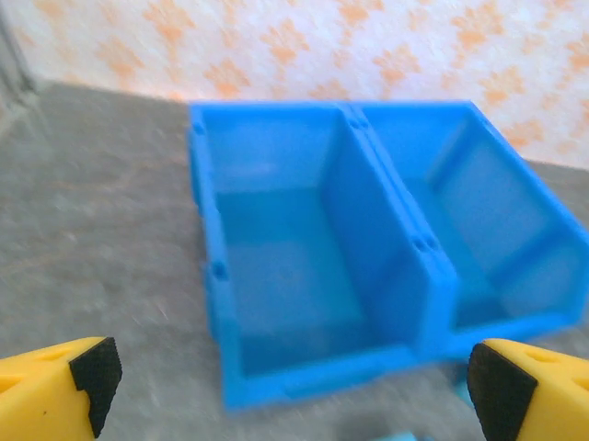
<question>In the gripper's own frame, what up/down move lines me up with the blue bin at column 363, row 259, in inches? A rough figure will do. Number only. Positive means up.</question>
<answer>-4</answer>
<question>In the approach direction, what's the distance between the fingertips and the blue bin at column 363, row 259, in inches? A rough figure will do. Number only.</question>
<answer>8</answer>
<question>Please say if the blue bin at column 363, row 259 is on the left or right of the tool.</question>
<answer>right</answer>
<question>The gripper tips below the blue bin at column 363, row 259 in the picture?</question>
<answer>yes</answer>
